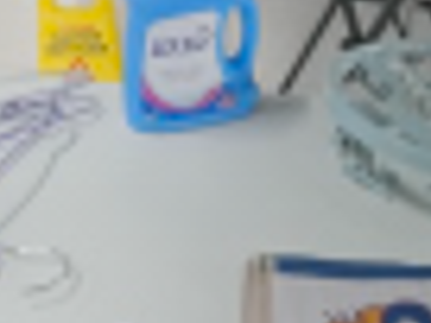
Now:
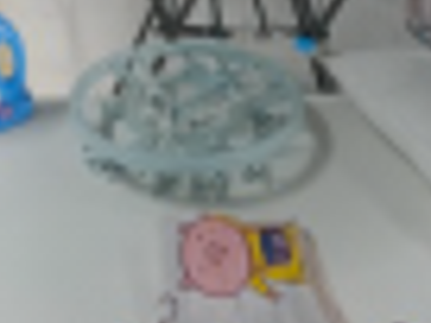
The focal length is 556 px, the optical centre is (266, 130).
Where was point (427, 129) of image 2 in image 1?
out of view
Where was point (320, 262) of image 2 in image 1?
out of view
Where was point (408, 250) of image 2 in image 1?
out of view
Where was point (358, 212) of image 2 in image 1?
out of view
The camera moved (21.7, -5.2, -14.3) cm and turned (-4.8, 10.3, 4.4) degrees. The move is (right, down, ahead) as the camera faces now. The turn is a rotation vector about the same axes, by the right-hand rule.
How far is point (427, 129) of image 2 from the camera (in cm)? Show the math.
Same point in image 1: out of view, so can't triangulate
Estimated depth ≈ 68.4 cm
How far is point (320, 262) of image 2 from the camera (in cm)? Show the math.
Same point in image 1: out of view, so can't triangulate
Estimated depth ≈ 60.1 cm
